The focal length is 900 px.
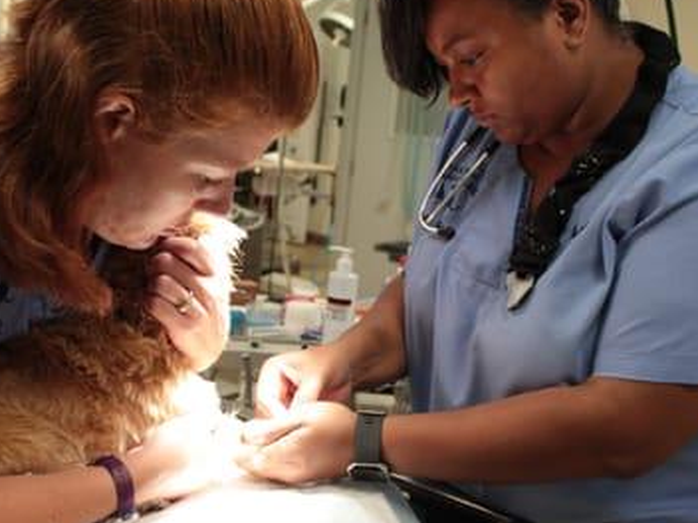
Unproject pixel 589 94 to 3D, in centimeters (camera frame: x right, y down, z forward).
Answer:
(30, -21, 112)

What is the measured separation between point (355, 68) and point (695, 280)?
4.29 m

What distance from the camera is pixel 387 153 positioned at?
5.09m

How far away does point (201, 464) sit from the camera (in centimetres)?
102

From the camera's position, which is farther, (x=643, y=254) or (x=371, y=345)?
(x=371, y=345)

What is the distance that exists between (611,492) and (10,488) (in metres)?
0.65

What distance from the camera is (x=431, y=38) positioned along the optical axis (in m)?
1.16

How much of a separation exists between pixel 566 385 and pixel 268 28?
52 centimetres

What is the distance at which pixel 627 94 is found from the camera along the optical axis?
1.11 meters

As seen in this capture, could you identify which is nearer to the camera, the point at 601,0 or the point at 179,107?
the point at 179,107

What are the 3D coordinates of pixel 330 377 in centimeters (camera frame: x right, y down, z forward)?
(-3, 16, 128)

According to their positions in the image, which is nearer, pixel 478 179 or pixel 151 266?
pixel 151 266

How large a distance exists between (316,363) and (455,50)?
1.56 feet

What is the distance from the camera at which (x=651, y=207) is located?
38.8 inches

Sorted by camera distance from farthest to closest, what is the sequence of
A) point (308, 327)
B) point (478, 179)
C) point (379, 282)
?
point (379, 282) > point (308, 327) > point (478, 179)

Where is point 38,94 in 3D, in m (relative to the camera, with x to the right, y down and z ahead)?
(-0.28, -0.15, 0.80)

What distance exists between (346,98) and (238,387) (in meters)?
3.42

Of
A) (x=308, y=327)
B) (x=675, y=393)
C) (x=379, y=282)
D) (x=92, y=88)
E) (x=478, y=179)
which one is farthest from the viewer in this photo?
(x=379, y=282)

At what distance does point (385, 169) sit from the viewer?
16.8 feet

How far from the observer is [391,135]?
5.06 m

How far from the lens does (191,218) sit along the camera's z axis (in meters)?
0.99

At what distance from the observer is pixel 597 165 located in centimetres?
108

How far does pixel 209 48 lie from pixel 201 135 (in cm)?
8
